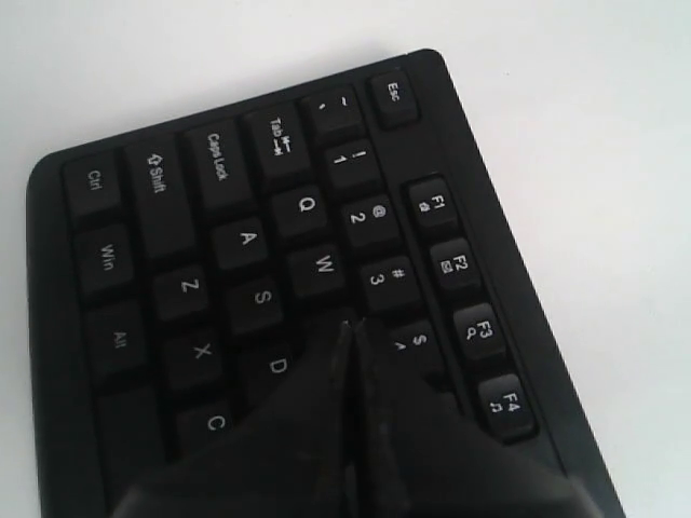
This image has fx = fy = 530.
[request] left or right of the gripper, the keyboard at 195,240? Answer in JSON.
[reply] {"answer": "left"}
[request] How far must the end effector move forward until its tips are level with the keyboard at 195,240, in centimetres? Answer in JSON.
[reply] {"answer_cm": 4.6}
